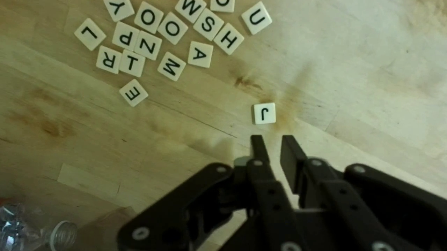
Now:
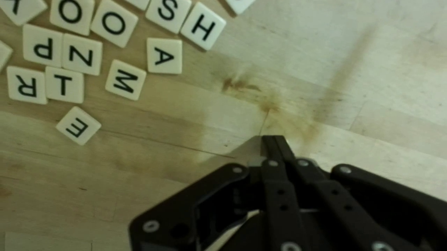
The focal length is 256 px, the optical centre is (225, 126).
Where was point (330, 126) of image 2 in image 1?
[311, 125]
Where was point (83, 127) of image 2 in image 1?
[137, 93]
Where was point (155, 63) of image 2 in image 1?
[193, 58]
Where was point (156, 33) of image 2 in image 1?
[197, 39]
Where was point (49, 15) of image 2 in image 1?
[134, 18]
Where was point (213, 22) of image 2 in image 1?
[236, 37]
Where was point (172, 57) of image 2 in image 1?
[205, 56]
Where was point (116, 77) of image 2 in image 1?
[165, 63]
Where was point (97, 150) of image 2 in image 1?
[141, 112]
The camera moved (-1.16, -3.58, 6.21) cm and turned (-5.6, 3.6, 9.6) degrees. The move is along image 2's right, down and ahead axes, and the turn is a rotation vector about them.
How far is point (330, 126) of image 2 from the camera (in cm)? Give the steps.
Same point in image 1: (311, 125)
Lens distortion: small
With the camera's turn undone = (311, 125) rotated by (5.6, -3.6, -9.6) degrees = (291, 87)
Disparity in x = 291 − 330 = -39 px
Pixels from centre = 291 − 225 = 66 px
Depth = (focal length × move right − pixels from centre × move ahead) ÷ disparity = (256 × (-1.16) − 66 × 6.21) ÷ (-39) = (-296.96 − 409.86) ÷ (-39) = -706.82 ÷ (-39) = 18.1 cm
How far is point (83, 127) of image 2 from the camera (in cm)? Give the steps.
Same point in image 1: (137, 93)
Lens distortion: small
With the camera's turn undone = (137, 93) rotated by (5.6, -3.6, -9.6) degrees = (111, 83)
Disparity in y = 83 − 127 = -44 px
Pixels from centre = 83 − 126 = -43 px
Depth = (focal length × move down − pixels from centre × move ahead) ÷ disparity = (256 × (-3.58) − (-43) × 6.21) ÷ (-44) = (-916.48 − (-267.03)) ÷ (-44) = -649.45 ÷ (-44) = 14.8 cm
